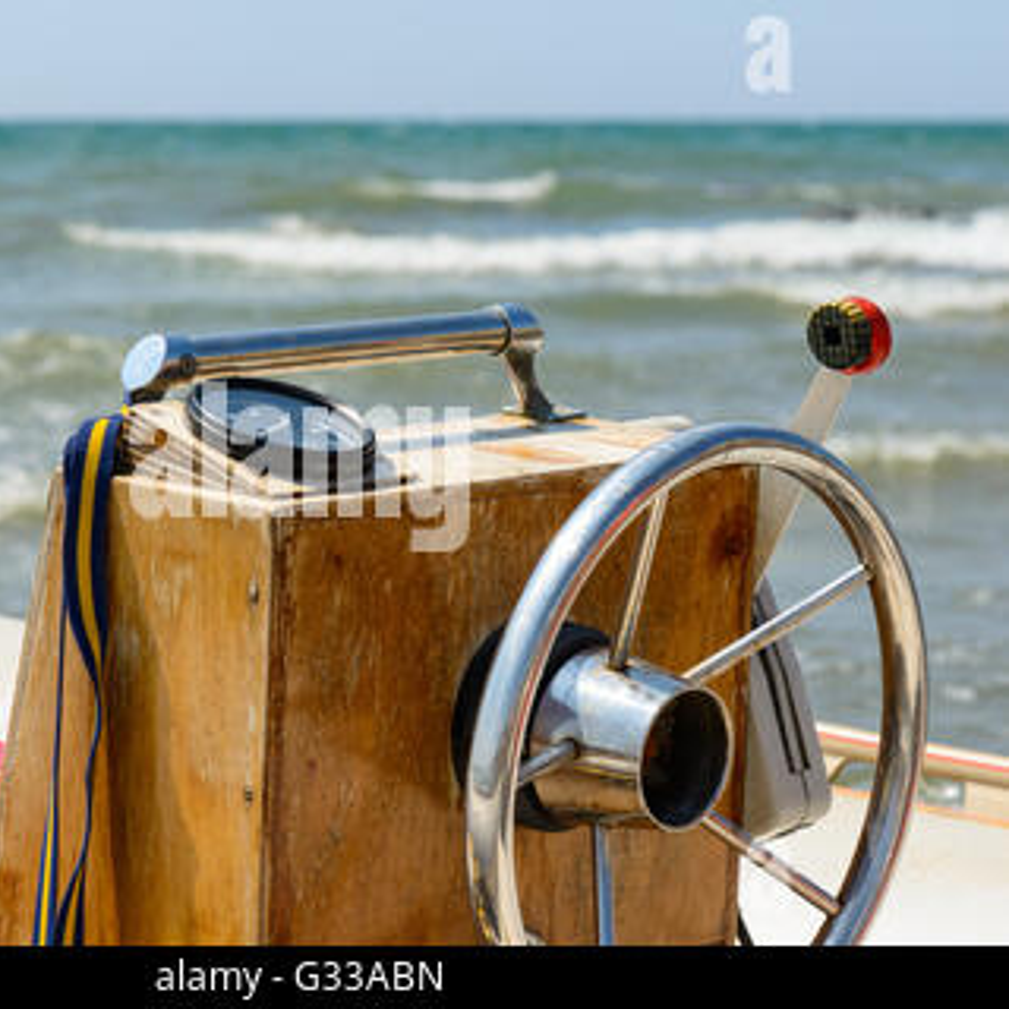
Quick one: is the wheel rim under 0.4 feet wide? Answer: No.
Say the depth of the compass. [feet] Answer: Somewhere near 5.3 feet.
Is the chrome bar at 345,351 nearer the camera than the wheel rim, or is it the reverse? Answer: It's the wheel rim.
